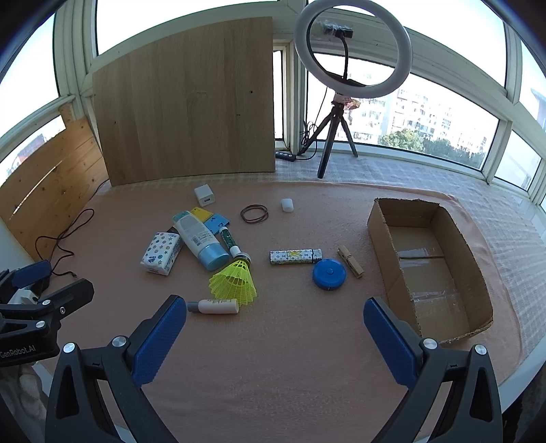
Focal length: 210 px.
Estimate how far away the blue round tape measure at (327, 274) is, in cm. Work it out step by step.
Real size: about 5.1 cm
Edge pixels: (312, 274), (346, 274)
Size in pixels = 346 - 312 = 34 px
Depth = focal length * real size / size in pixels = 210 * 5.1 / 34 = 31.5 cm
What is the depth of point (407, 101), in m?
0.469
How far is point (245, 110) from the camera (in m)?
0.424
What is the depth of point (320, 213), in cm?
40.4
